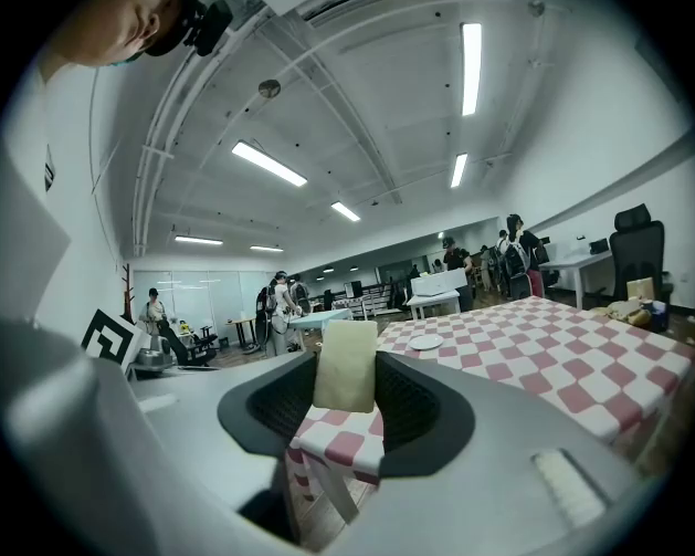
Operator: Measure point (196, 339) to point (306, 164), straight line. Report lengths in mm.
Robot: 5066 millimeters
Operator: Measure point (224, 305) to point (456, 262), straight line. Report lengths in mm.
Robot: 6305 millimeters
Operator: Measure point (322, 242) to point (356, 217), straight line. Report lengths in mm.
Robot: 2313 millimeters
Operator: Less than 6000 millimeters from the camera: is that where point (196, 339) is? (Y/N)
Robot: Y.
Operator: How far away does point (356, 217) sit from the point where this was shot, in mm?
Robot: Point (356, 217) sits about 4134 millimeters away.
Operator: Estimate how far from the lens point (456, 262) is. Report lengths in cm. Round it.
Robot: Looks like 239 centimeters.
